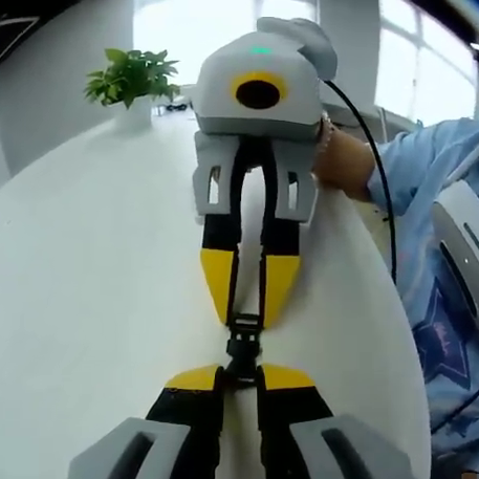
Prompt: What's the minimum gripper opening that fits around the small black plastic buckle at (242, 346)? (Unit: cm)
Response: 2.1 centimetres

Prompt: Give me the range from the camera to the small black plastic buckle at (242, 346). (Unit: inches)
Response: The camera is 5.1 inches from the small black plastic buckle at (242, 346).

